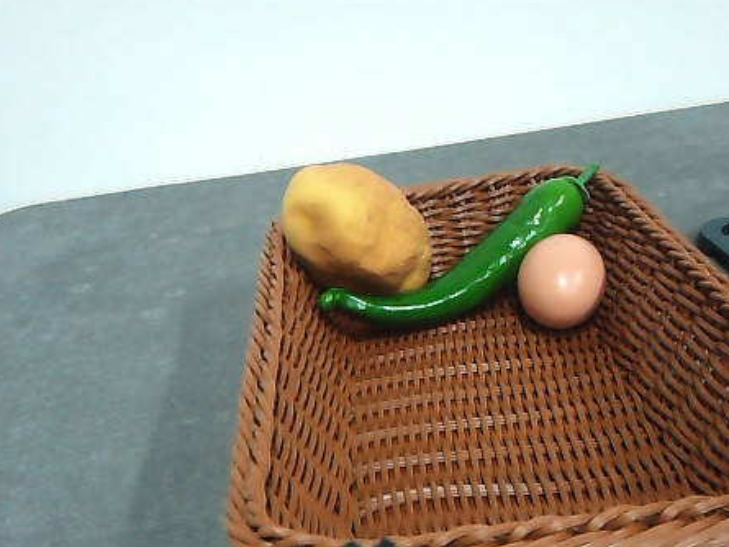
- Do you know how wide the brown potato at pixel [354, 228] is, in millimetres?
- I'd say 76 millimetres.
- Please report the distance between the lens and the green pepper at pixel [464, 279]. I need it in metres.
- Maybe 0.392 metres.
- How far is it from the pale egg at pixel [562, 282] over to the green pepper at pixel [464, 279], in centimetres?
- The distance is about 5.4 centimetres.
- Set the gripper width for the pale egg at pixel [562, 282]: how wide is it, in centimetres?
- Approximately 4.3 centimetres.
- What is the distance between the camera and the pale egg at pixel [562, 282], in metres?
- The depth is 0.360 metres.
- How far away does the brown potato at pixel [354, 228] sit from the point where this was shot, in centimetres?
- Roughly 35.6 centimetres from the viewpoint.
